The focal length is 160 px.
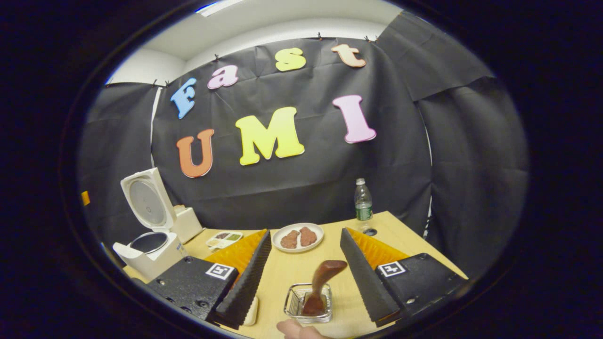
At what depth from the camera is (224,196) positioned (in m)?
0.75

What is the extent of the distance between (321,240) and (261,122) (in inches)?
27.25

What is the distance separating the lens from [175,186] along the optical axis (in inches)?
29.00

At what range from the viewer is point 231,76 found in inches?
27.59

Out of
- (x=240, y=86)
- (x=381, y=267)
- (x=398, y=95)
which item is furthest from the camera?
(x=240, y=86)

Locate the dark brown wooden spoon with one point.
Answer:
[328,270]

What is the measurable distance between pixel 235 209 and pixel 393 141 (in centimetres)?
94.7

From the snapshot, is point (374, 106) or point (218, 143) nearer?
point (374, 106)

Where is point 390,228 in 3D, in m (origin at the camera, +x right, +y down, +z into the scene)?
(0.317, 0.225, 0.438)

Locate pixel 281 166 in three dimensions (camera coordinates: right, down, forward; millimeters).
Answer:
(-102, -32, 730)

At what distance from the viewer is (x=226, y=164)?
2.451 feet

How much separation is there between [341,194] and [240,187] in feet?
1.70

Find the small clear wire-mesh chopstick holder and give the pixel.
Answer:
[294,303]

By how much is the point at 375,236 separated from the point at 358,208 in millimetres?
129

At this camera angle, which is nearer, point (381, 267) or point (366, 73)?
point (381, 267)

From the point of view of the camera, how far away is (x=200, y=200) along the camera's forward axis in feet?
2.46

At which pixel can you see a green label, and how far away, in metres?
(362,206), 0.461 metres

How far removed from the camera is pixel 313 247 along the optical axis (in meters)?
0.44

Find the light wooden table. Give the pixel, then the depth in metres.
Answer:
(403,246), 0.312 metres

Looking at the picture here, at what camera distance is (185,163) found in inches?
29.25

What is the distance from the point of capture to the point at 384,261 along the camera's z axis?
0.08 meters
